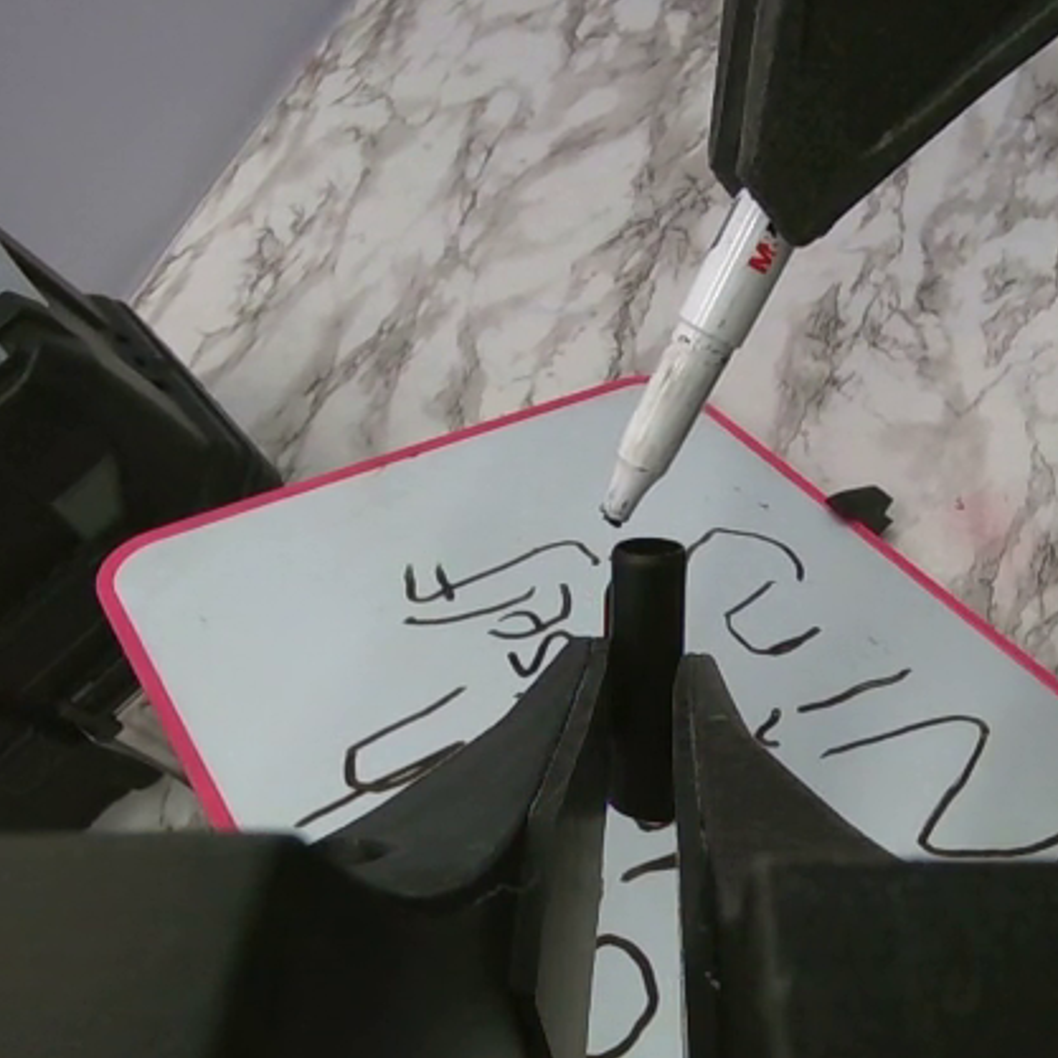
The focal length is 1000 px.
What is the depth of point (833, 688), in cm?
36.6
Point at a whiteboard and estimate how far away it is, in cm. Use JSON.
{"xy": [328, 630], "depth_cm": 35.9}
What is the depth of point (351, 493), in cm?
41.5
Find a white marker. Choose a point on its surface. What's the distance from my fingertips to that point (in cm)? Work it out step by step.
Where the fingertips would meet: pixel (633, 680), depth ≈ 14.9 cm
White marker: pixel (747, 262), depth ≈ 12.8 cm
Forward = object depth - fingertip depth = 12.8 - 14.9 = -2.1 cm
Right of the fingertips ≈ 1.5 cm
Down from the fingertips ≈ -5.6 cm
Straight-line distance = √(forward² + right² + down²) = √((-2.1)² + 1.5² + (-5.6)²) = 6.2 cm
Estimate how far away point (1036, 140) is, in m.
0.556
